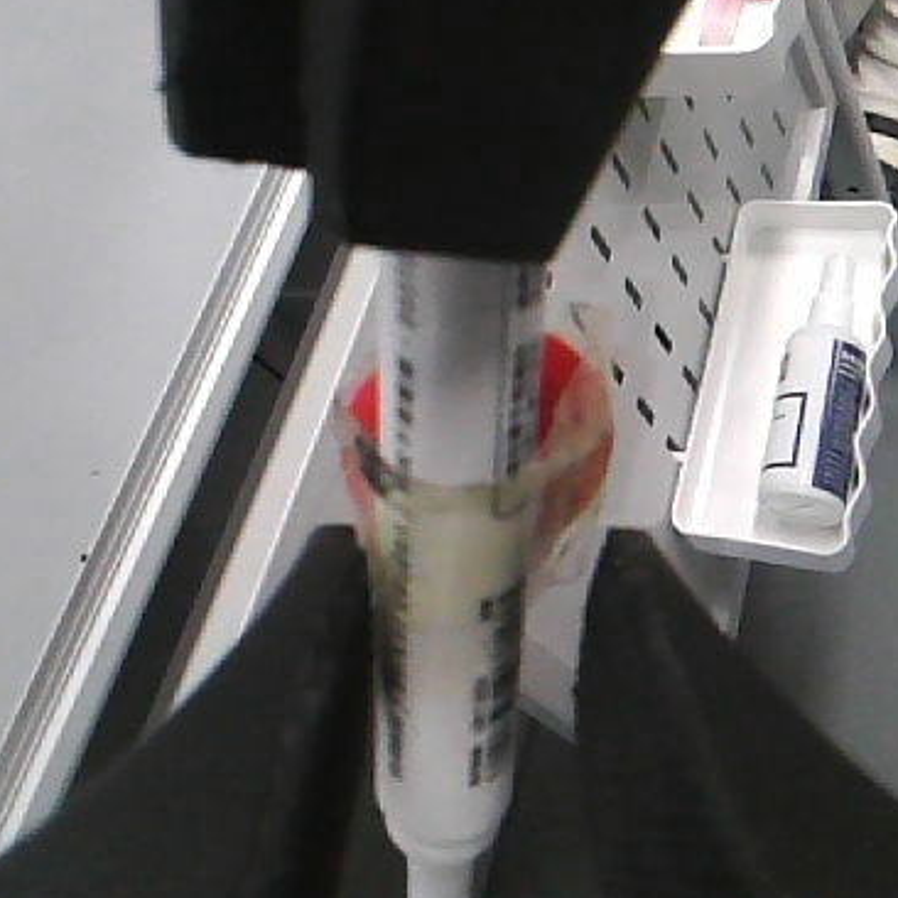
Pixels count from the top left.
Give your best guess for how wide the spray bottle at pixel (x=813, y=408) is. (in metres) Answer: 0.040m.
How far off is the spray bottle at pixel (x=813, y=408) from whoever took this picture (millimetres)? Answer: 584mm.
